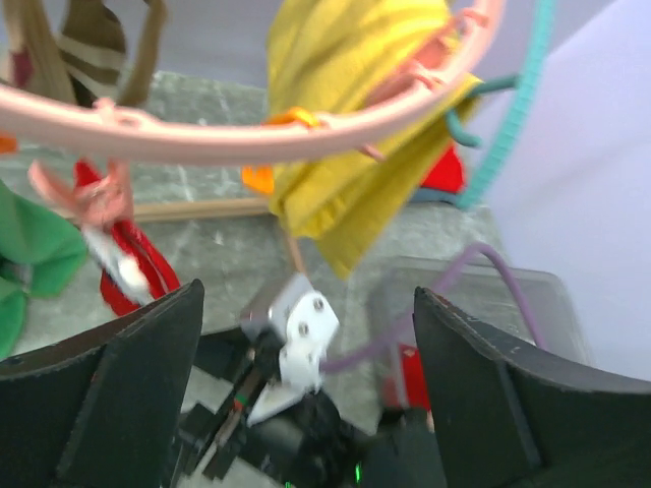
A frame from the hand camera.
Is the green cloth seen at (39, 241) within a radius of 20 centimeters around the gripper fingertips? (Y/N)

N

